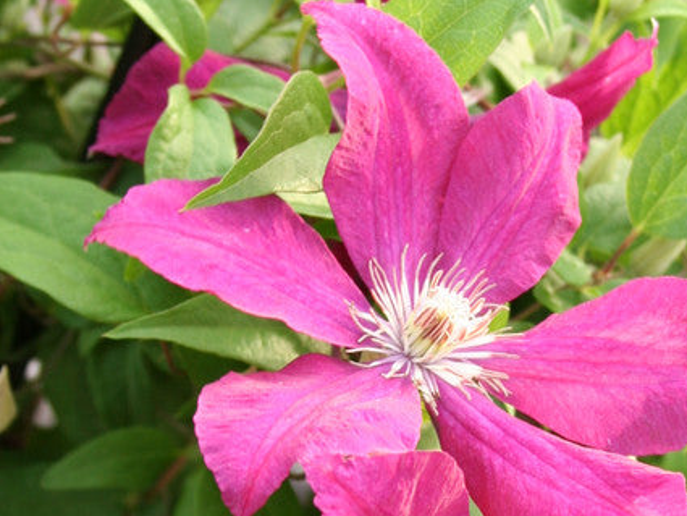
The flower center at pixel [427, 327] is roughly 0.026 m across.
